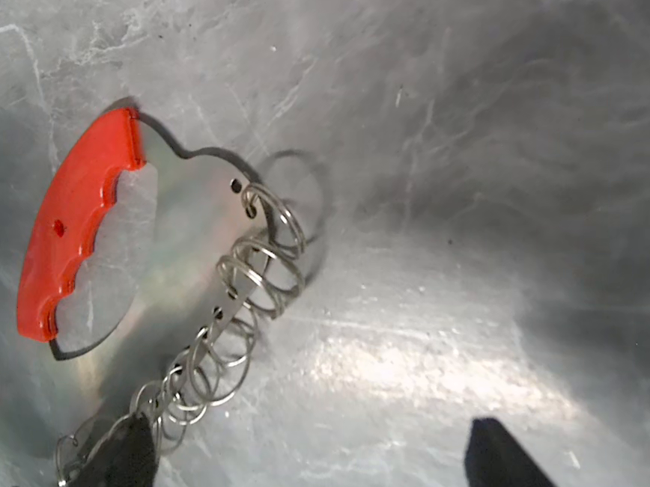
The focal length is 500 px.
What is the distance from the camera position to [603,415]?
0.394ft

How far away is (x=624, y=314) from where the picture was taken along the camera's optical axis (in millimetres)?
112

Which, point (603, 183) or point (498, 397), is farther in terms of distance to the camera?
point (498, 397)

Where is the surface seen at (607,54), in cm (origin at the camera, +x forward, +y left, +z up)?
(10.0, -5.7, 3.6)

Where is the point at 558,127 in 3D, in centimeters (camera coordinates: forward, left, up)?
(10.8, -5.0, 2.4)

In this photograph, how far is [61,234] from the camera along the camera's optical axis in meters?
0.197

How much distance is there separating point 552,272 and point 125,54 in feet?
0.473

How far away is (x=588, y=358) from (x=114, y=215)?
15.4 cm

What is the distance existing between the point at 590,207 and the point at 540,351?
0.034 metres

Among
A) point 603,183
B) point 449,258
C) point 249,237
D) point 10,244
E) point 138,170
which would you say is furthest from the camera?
point 10,244

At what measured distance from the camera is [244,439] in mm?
178

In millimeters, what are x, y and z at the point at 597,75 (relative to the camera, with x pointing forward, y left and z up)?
(102, -56, 33)

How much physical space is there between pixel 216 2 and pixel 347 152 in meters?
0.059

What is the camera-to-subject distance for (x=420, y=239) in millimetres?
130

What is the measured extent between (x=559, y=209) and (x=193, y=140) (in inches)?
4.20

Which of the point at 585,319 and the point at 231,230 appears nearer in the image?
the point at 585,319

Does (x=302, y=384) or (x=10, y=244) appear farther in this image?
(x=10, y=244)

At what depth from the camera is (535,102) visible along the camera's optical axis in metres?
0.109

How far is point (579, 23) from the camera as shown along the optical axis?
101mm

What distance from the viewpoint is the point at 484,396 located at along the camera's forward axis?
0.435 ft

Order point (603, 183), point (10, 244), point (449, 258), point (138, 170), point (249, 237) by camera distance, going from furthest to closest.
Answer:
point (10, 244) → point (138, 170) → point (249, 237) → point (449, 258) → point (603, 183)

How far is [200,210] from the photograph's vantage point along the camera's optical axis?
16.0 cm

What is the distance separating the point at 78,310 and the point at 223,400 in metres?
0.086
